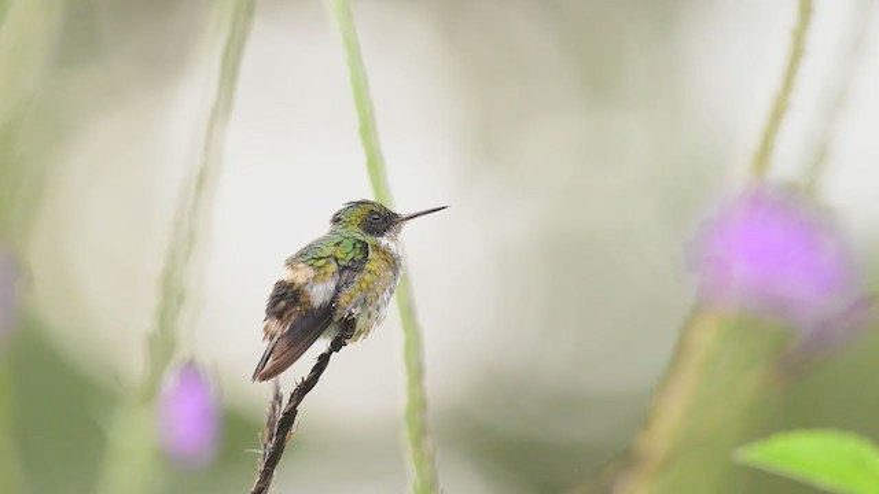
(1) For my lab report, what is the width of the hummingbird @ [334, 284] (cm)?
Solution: Around 2.2 cm, I'd say.
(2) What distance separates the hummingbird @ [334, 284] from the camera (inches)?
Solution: It's about 17.3 in away.
